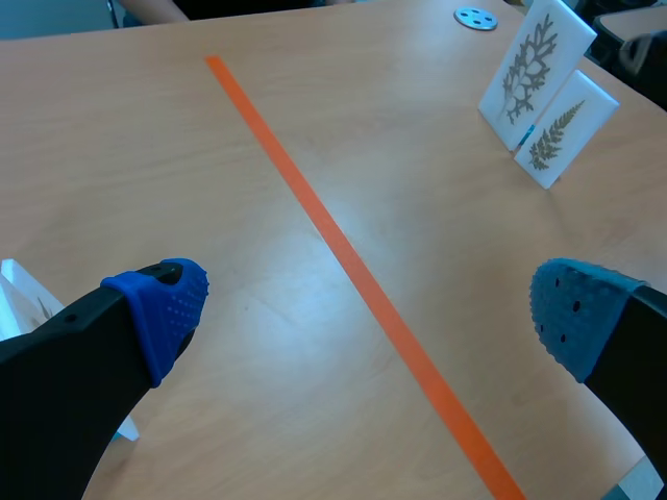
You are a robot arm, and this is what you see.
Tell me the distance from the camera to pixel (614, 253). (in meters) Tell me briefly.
Looks like 0.412 m.
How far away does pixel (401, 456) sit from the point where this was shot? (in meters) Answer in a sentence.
I'd estimate 0.280 m.
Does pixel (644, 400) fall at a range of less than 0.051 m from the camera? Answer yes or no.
No.
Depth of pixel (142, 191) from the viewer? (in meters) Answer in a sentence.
The camera is 0.373 m from pixel (142, 191).
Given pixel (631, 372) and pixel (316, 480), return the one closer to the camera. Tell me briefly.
Should be pixel (631, 372).
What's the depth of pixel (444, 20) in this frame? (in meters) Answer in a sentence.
I'd say 0.636 m.
